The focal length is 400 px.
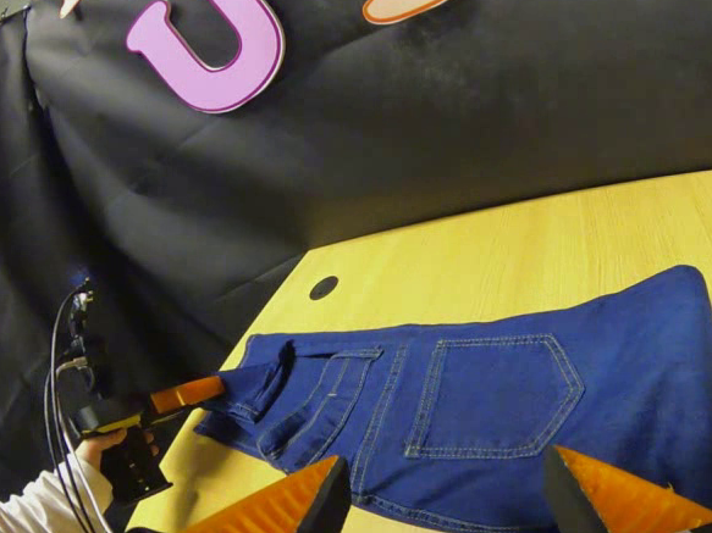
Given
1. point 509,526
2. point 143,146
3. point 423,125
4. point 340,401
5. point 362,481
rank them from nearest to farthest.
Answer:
point 509,526 < point 362,481 < point 340,401 < point 423,125 < point 143,146

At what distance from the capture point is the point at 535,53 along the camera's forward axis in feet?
1.23

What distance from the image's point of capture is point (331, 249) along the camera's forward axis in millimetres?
797

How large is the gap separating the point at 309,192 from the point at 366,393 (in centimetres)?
45.4

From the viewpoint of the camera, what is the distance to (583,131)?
0.42 m

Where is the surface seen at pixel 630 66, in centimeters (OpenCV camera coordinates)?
(30.6, -28.8, 32.5)

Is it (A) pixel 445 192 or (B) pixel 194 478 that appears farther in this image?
(A) pixel 445 192

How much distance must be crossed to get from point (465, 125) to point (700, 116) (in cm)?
32.5

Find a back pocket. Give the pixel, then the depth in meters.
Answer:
(492, 397), 0.283 meters

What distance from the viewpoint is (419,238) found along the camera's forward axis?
62.8cm

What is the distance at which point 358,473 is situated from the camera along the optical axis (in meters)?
0.29

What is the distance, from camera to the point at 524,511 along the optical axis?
18.9 cm

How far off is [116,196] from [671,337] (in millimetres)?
1030

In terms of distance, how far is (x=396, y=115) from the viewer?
524 mm

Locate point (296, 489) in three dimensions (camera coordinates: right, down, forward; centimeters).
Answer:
(-2.5, 8.6, 11.5)

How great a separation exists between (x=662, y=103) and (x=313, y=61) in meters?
0.48

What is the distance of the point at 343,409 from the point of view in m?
0.36

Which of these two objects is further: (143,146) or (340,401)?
(143,146)
